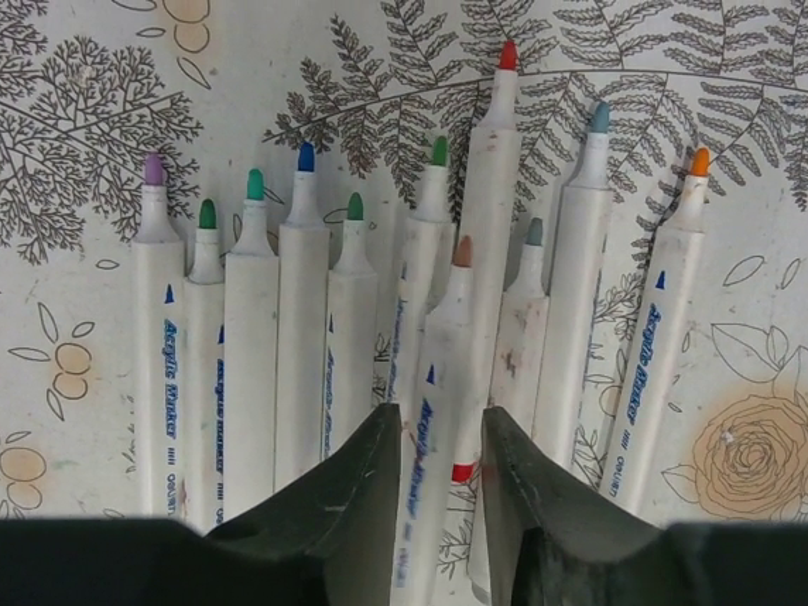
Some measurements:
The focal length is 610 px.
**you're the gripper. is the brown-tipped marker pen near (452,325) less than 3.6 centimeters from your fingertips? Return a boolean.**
true

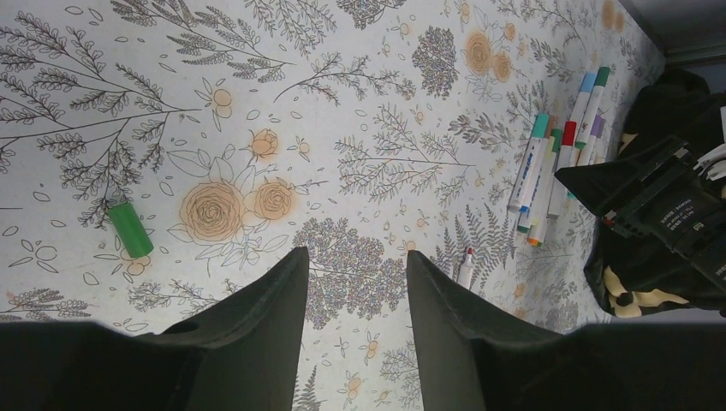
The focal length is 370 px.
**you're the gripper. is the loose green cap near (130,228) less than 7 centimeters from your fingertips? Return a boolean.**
false

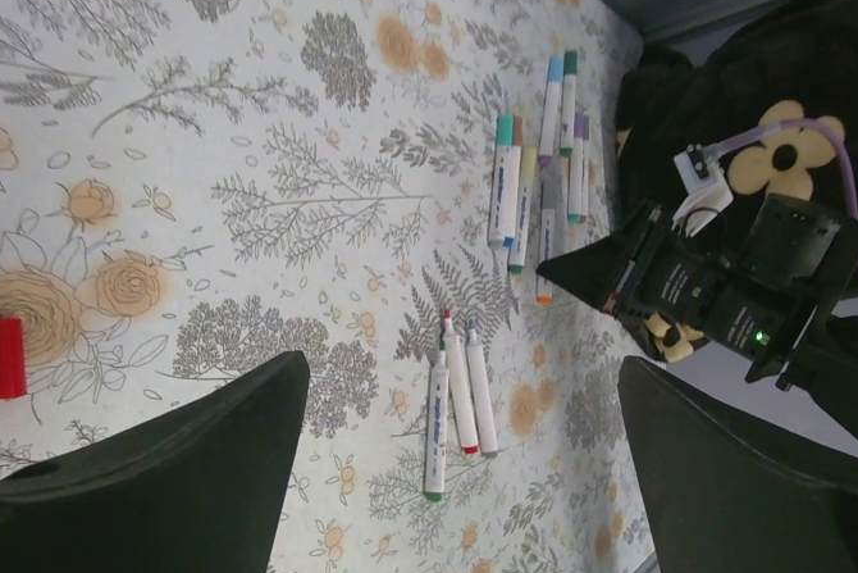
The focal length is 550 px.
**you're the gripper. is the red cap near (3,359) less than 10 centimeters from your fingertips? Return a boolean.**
false

